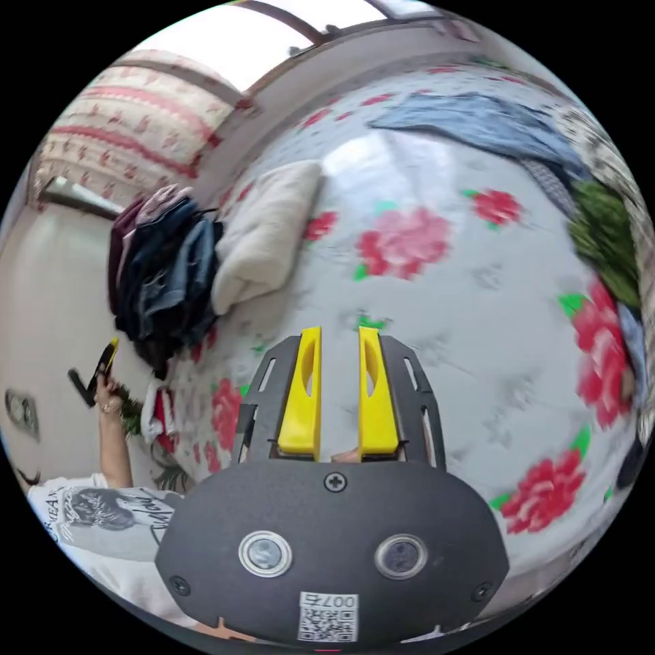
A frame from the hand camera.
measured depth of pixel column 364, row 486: 0.042 metres
